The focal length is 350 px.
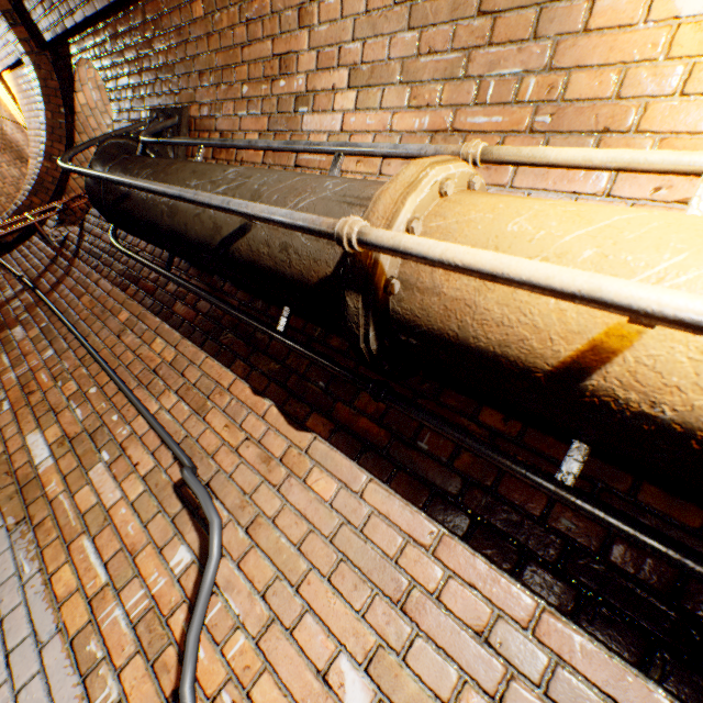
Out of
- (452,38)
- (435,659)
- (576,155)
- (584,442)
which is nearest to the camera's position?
(584,442)

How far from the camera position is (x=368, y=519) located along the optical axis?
127cm

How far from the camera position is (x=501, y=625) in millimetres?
990

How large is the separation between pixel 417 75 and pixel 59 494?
8.36 ft

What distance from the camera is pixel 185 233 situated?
4.71 ft

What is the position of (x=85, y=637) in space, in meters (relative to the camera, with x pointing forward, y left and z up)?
(1.26, 0.96, -1.03)

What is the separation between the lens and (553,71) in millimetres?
1183

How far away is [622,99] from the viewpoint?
42.5 inches

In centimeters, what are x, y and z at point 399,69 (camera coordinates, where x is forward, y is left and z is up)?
(154, -21, 123)

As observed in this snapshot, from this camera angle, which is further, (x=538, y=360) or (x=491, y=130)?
(x=491, y=130)

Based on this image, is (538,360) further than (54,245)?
No

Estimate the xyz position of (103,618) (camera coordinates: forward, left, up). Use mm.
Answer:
(1294, 912, -985)

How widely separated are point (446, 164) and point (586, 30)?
82cm

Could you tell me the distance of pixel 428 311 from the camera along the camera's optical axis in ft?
2.48

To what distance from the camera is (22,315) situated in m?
3.20

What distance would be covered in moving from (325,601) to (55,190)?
634 centimetres

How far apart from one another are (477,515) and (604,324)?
81 cm

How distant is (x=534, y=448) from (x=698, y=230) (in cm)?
77

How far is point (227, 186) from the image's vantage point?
4.13ft

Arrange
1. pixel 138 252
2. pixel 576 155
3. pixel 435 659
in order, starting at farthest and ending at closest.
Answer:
pixel 138 252 > pixel 435 659 > pixel 576 155

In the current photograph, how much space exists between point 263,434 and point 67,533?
961 millimetres

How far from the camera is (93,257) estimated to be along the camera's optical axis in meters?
3.44

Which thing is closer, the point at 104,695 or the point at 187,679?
the point at 187,679
